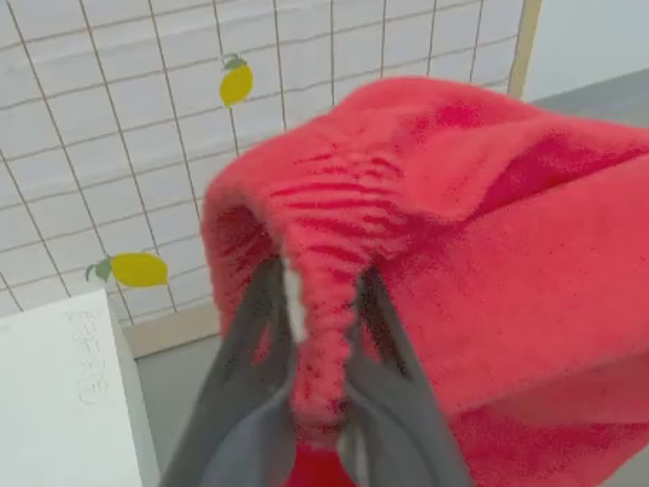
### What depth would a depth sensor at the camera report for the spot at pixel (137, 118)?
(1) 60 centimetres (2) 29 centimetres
(1)

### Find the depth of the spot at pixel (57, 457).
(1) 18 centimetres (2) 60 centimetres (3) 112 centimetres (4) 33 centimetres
(2)

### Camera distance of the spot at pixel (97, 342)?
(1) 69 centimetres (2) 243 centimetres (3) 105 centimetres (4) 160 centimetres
(1)

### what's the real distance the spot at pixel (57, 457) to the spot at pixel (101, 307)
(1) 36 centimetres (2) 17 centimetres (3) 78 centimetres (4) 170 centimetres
(2)

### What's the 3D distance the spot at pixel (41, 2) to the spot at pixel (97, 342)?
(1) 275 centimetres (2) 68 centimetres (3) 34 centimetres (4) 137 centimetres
(3)

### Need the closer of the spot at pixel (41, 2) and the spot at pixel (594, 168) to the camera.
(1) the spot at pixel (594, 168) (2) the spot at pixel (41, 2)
(1)

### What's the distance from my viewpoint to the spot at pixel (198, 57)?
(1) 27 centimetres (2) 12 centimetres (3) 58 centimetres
(3)

